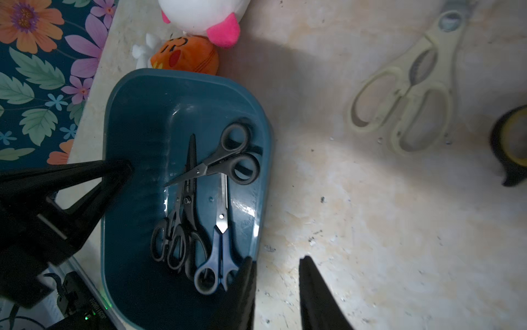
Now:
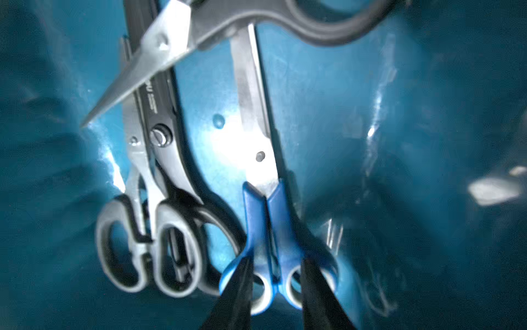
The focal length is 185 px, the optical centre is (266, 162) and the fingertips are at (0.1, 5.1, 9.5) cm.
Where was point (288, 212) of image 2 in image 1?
[230, 242]
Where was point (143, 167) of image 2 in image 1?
[177, 209]
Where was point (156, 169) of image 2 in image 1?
[182, 211]
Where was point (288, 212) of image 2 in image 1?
[230, 242]
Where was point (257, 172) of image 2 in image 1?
[220, 222]
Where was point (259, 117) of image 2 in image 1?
[224, 202]
